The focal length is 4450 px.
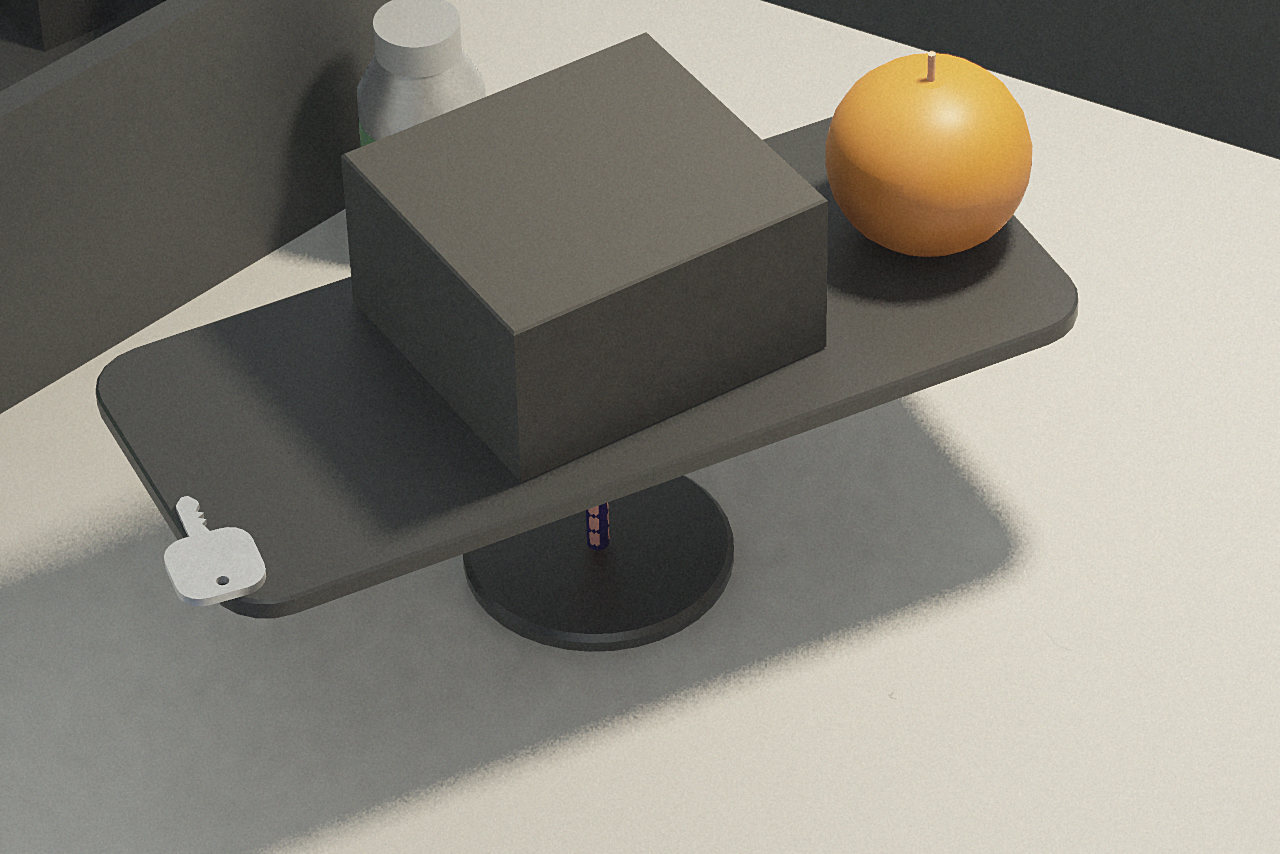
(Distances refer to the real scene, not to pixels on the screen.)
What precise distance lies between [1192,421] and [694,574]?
0.617 ft

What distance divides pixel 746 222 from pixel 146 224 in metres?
0.275

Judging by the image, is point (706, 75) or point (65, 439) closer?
point (65, 439)

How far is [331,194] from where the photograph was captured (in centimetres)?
160.1

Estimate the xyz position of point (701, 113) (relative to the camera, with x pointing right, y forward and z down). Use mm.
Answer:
(19, 1393, -98)

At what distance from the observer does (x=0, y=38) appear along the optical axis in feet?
5.530

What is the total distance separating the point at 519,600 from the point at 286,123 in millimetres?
218

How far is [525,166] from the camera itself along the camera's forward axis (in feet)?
4.510

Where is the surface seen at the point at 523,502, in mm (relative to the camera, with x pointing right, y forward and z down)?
(-35, 1351, 23)

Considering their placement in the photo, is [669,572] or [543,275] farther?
[669,572]

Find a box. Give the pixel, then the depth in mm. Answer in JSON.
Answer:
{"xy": [586, 253], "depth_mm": 1343}

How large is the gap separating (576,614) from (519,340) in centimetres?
15.1

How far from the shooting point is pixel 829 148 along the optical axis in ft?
4.647

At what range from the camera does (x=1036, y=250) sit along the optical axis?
143.5 centimetres

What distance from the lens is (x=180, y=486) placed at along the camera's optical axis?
1360 mm

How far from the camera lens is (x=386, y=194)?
4.481 feet

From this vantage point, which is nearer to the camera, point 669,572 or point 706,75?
point 669,572

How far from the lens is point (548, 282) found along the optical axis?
1.334m
